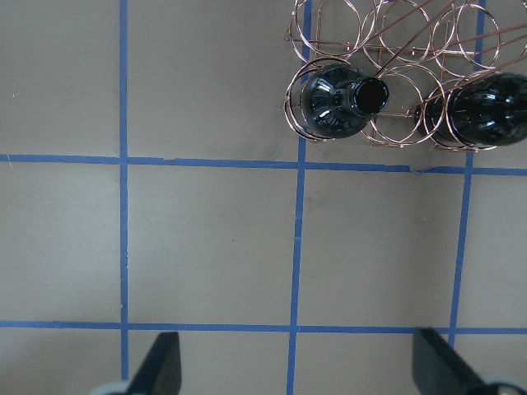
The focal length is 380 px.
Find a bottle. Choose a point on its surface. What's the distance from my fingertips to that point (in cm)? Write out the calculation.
Where the fingertips would meet: at (294, 338), depth ≈ 16.0 cm
Bottle: at (326, 98), depth ≈ 34.7 cm
Ahead = object depth - fingertip depth = 34.7 - 16.0 = 18.7 cm
Right of the fingertips ≈ 4.2 cm
Down from the fingertips ≈ -14.8 cm
Total distance = √(ahead² + right² + down²) = √(18.7² + 4.2² + (-14.8)²) = 24.2 cm
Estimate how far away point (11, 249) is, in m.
0.532
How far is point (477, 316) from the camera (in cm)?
56.2
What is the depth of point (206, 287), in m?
0.545
